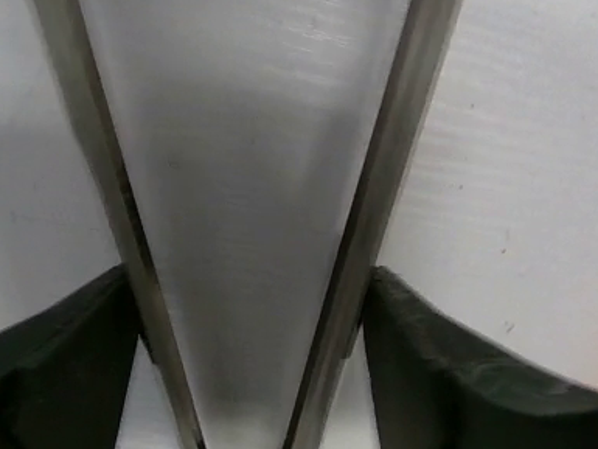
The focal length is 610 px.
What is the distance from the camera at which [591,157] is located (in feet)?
0.461

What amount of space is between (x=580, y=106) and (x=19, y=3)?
0.118 metres

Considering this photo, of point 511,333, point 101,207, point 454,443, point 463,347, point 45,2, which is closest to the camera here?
point 454,443

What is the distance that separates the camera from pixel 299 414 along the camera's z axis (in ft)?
0.557

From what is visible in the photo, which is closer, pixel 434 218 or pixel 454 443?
pixel 454 443

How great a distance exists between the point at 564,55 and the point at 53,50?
0.344ft

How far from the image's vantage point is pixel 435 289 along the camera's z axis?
0.154 m

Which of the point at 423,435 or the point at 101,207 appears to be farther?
the point at 101,207

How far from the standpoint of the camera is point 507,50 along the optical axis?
12.7 cm

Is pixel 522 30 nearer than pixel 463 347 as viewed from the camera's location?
No

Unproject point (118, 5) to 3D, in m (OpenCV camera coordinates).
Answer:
(-0.035, -0.042, 0.115)

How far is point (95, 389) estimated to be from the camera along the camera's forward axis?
4.42 inches

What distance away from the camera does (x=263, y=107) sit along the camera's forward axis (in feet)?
0.420

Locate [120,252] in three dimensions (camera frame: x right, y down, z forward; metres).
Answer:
(-0.042, 0.007, 0.141)

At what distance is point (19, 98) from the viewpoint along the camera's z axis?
0.122 meters

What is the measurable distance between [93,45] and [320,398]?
0.107 m

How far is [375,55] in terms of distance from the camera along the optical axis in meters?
0.125

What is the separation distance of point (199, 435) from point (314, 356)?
0.139 feet

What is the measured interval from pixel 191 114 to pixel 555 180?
0.084 meters

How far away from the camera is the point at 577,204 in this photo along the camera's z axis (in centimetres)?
14.6

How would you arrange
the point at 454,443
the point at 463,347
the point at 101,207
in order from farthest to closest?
the point at 101,207
the point at 463,347
the point at 454,443

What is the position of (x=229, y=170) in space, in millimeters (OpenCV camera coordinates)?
(-15, -12, 134)

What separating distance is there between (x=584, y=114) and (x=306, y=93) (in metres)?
0.062
